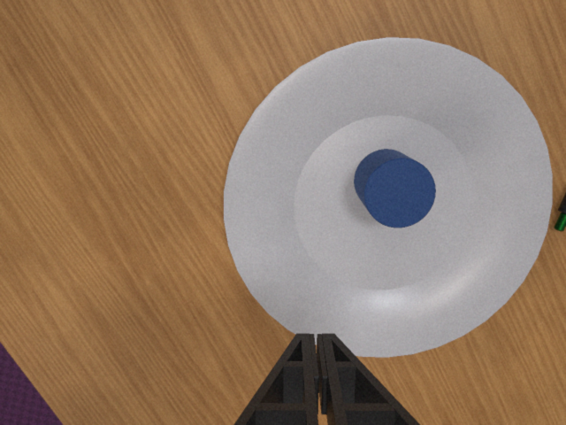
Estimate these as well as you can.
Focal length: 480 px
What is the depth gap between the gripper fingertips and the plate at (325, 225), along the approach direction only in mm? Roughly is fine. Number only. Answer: 129
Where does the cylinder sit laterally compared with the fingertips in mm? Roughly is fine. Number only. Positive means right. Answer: 45
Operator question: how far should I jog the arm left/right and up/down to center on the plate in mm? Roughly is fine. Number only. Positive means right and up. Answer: (14, 5)
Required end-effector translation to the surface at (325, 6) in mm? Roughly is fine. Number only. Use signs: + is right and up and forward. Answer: (11, 125, 134)
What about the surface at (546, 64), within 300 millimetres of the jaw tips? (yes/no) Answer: yes
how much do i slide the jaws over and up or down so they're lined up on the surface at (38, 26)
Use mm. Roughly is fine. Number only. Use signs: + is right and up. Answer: (-144, 116)
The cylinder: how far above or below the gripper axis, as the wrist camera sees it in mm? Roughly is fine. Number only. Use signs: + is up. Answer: 35
